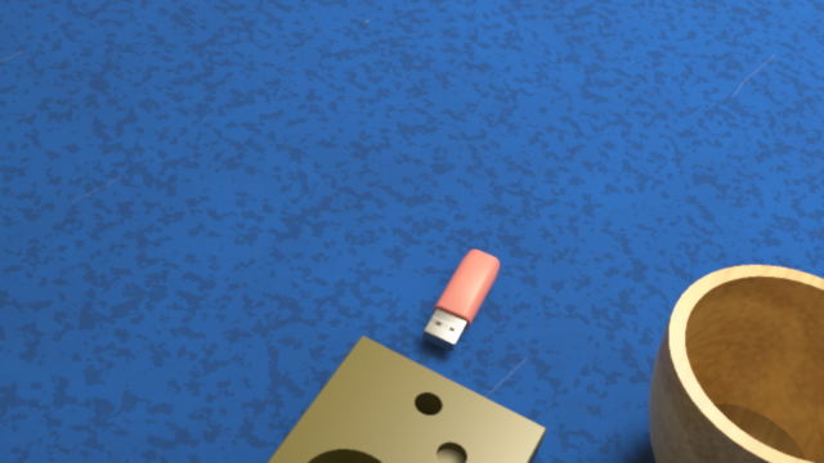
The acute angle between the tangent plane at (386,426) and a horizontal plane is 0 deg.
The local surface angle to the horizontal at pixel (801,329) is 83 deg.
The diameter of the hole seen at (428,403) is 0.4in.
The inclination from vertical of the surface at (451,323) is 89 deg.
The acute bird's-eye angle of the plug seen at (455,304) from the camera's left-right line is 67 deg.
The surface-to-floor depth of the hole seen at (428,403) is 0.4in.
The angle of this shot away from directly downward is 45 deg.
